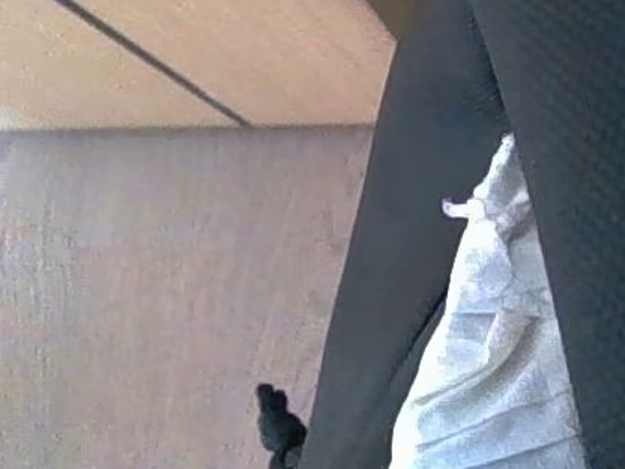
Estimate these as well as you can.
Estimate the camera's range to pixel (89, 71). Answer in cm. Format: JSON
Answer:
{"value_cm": 61.8}
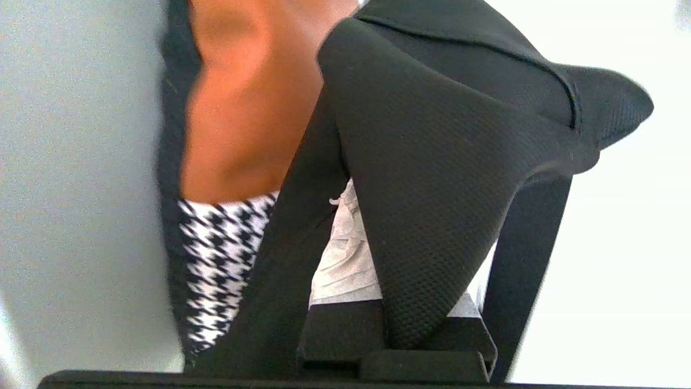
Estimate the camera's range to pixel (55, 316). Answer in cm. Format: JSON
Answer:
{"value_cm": 22.1}
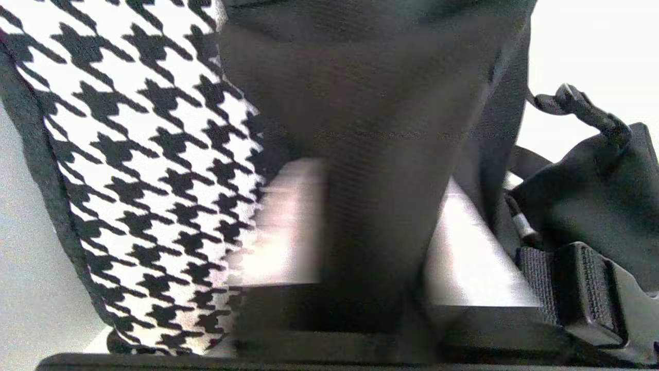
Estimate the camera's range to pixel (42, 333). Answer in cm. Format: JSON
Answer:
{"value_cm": 17.8}
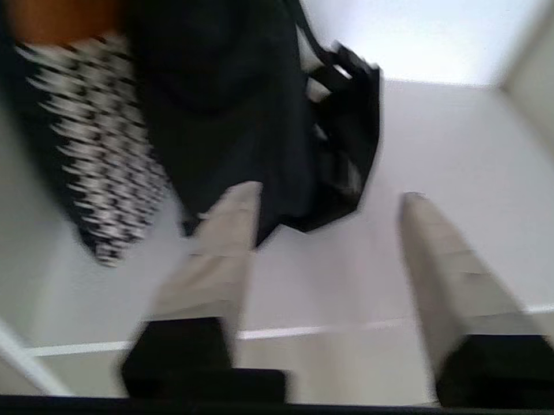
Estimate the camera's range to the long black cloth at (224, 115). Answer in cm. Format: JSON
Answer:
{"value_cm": 25.1}
